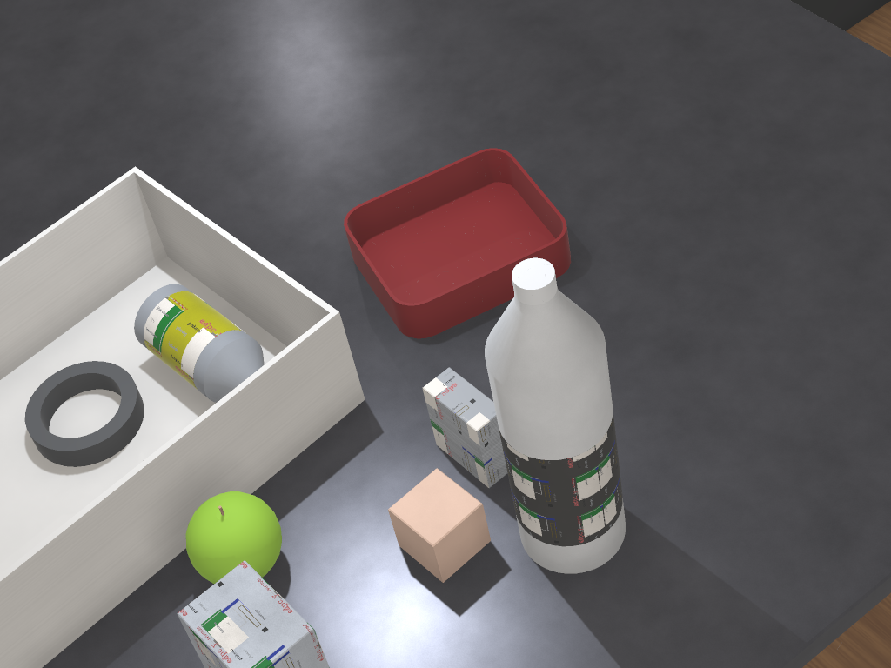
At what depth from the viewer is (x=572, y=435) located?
46.31 inches

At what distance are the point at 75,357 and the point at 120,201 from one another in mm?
156

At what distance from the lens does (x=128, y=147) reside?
1.75m

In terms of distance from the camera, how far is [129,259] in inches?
62.47

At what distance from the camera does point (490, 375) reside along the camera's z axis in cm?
116.4

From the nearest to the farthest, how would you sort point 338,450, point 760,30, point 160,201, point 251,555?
point 251,555, point 338,450, point 160,201, point 760,30

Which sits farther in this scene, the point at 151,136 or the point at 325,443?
the point at 151,136

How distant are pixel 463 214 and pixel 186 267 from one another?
280mm

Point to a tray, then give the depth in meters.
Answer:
(454, 241), 1.577 meters

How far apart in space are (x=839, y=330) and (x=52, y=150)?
87.2cm

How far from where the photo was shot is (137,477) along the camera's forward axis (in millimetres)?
1294

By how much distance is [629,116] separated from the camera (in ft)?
5.46

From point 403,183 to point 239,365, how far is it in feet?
1.02

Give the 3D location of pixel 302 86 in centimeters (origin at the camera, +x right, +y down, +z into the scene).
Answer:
(-15.8, -27.3, 177.5)

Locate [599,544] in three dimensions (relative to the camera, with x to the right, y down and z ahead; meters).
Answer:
(0.124, 0.169, 1.290)

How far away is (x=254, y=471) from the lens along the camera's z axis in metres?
1.40

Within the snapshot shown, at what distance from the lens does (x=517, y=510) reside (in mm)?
1288

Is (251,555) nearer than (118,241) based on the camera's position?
Yes
